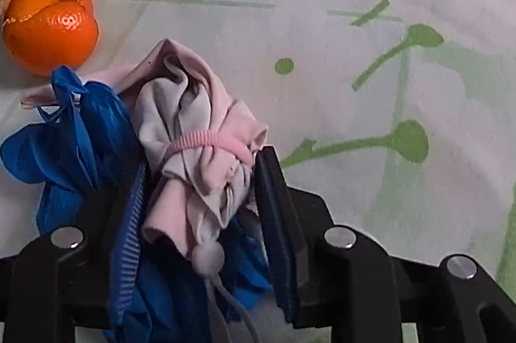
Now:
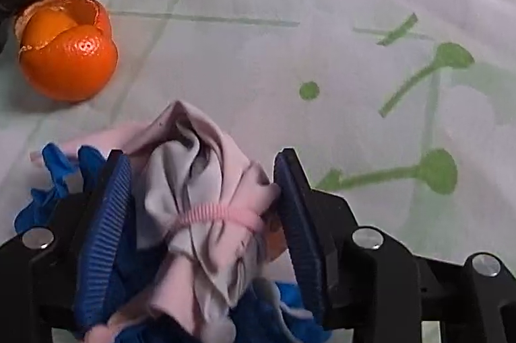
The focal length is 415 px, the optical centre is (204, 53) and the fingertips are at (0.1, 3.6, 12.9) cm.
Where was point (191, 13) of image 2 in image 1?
out of view
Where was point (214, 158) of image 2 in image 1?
[203, 90]
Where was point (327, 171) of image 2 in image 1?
[301, 142]
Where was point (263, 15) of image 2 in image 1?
out of view
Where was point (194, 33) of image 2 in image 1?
[174, 14]
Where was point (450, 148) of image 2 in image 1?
[422, 120]
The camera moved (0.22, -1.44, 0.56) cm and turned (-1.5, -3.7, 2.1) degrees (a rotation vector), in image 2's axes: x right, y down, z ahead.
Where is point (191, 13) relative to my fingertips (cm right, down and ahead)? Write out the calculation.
Same point in image 1: out of view, so can't triangulate
Estimated depth ≈ 20.4 cm
Right of the camera = (x - centre x) · depth / focal length = (191 - 204) · 20.4 / 415 = -0.6 cm
Down from the camera = (y - centre y) · depth / focal length = (13 - 53) · 20.4 / 415 = -2.0 cm
Offset = (right, down, depth) - fingertips = (-0.6, -2.0, 20.4) - (0.1, 3.6, 12.9) = (-0.7, -5.6, 7.5) cm
Between the fingers? no
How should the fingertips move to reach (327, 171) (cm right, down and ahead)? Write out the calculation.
Same point in image 1: (301, 142)
Lens distortion: too large to triangulate
Estimated depth ≈ 13.1 cm
Right of the camera ≈ 4.2 cm
Down from the camera ≈ 4.0 cm
Offset = (right, down, depth) - fingertips = (4.2, 4.0, 13.1) - (0.1, 3.6, 12.9) = (4.1, 0.4, 0.2) cm
Between the fingers? maybe
